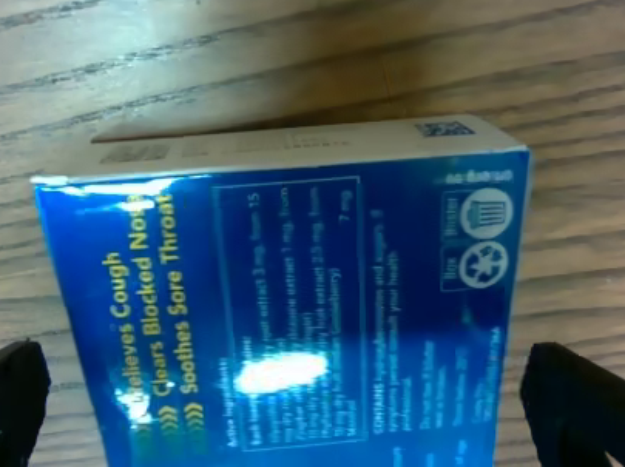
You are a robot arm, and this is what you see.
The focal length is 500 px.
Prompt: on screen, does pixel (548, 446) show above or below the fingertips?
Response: below

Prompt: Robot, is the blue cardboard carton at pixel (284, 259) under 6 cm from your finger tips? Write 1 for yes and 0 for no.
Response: 1

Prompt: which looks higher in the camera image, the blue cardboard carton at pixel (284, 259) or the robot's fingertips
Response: the blue cardboard carton at pixel (284, 259)

